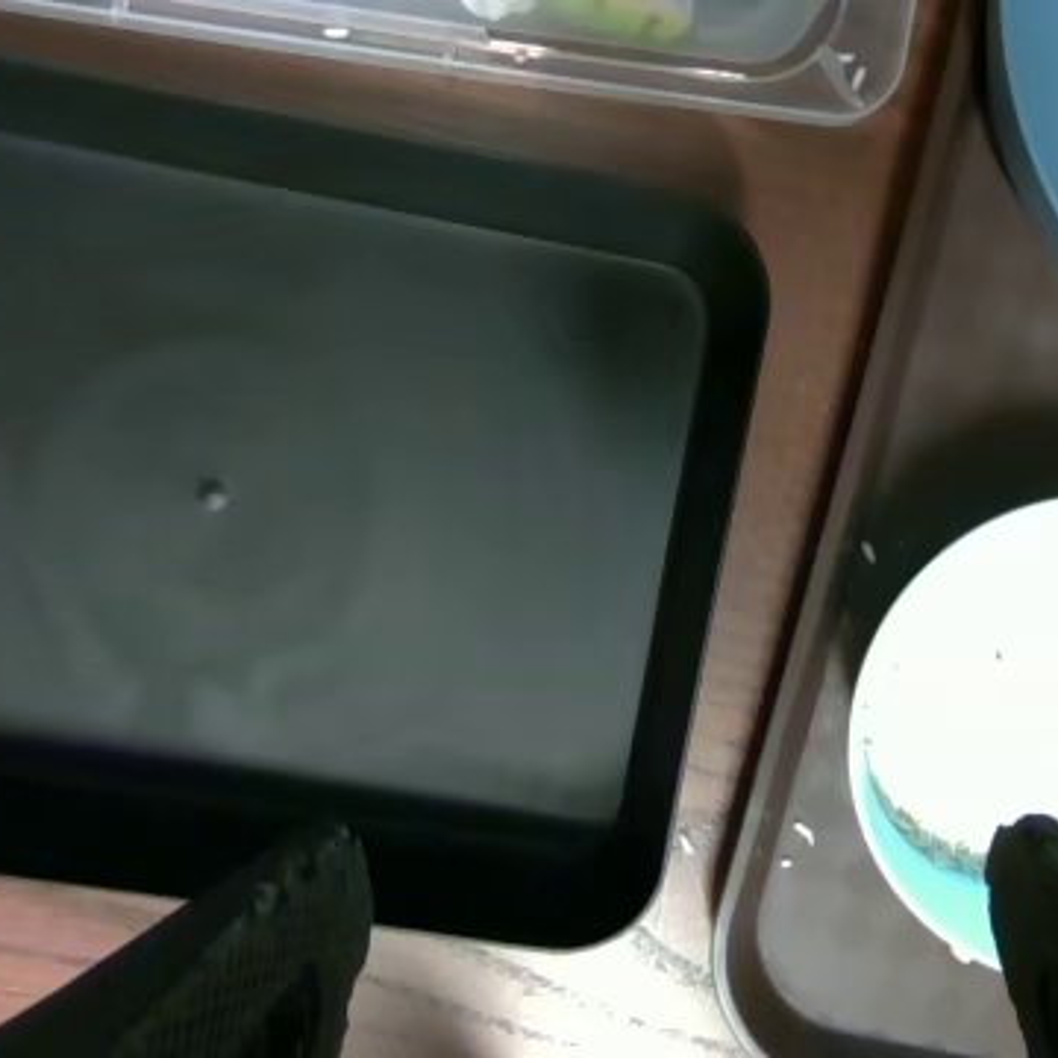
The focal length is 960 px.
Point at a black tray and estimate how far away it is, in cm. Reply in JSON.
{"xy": [236, 421], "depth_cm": 26.1}
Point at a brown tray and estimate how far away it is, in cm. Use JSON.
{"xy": [1027, 407], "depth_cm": 27.6}
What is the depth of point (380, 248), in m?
0.26
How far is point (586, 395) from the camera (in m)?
0.27
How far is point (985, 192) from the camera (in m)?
0.27
